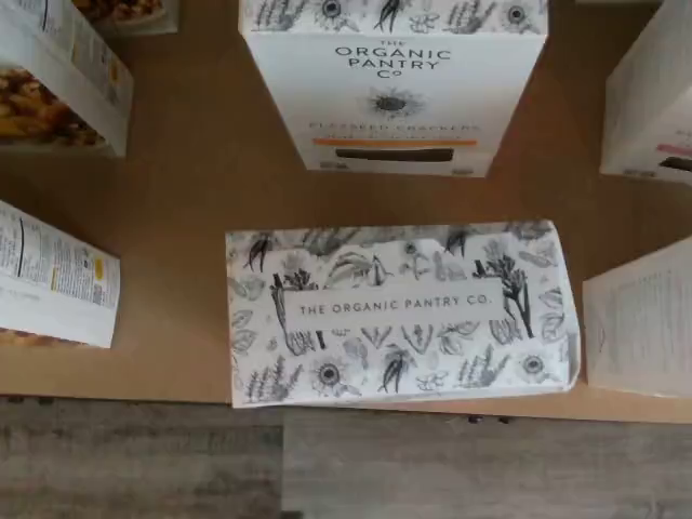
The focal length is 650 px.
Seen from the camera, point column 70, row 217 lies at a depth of 0.43 m.
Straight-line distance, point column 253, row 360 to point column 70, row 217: 0.26 m.
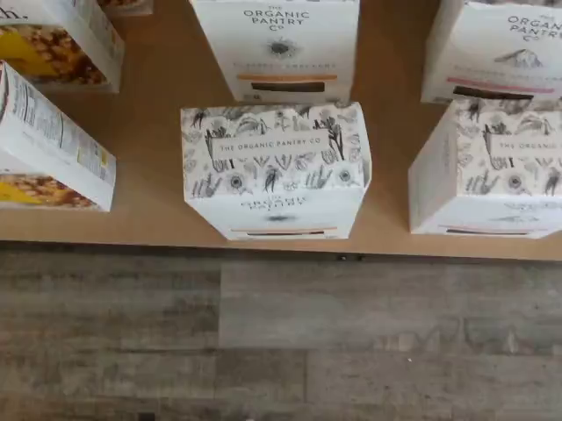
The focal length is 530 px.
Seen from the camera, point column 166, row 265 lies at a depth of 0.60 m.
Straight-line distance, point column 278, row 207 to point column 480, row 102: 0.15 m.
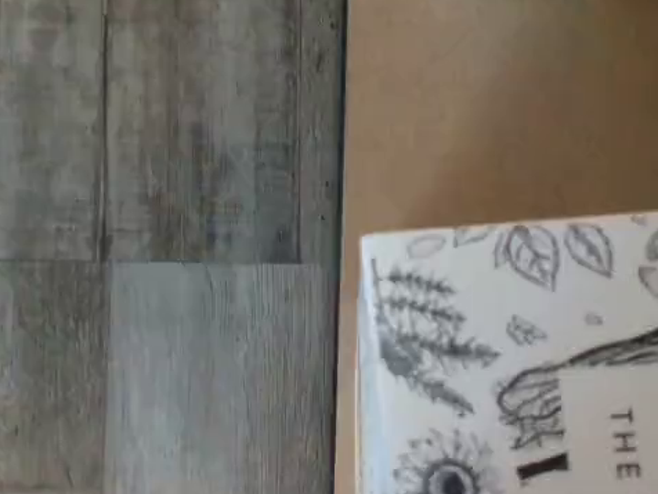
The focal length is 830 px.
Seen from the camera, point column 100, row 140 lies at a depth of 0.38 m.
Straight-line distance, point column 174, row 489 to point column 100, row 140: 0.16 m.
